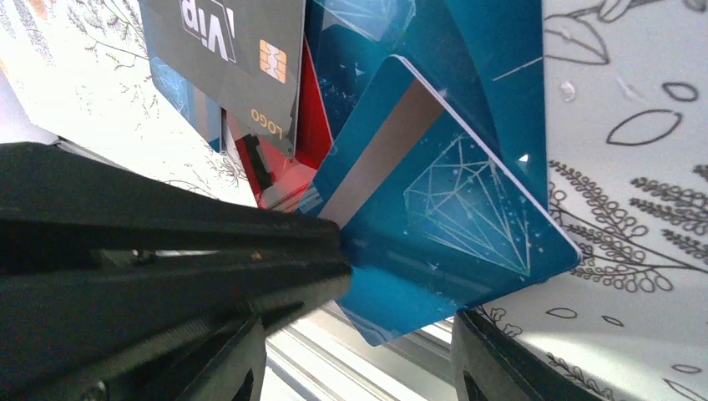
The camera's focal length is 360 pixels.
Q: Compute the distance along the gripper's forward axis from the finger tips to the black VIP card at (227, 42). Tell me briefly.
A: Roughly 4.6 cm ahead of the tips.
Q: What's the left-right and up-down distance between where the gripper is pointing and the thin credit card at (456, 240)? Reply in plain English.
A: Needs 2.1 cm right and 2.9 cm up to point at the thin credit card at (456, 240).
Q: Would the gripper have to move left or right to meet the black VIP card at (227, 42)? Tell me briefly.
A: The black VIP card at (227, 42)? left.
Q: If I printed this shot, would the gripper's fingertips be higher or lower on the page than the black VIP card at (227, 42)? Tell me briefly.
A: The gripper's fingertips are lower in the shot.
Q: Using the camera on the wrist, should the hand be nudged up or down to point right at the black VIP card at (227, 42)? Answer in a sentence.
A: Go up to aim at the black VIP card at (227, 42).
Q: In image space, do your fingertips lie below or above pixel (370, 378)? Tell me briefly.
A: In the photo, the fingertips are above pixel (370, 378).
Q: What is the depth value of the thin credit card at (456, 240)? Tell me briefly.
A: Roughly 8.2 cm.
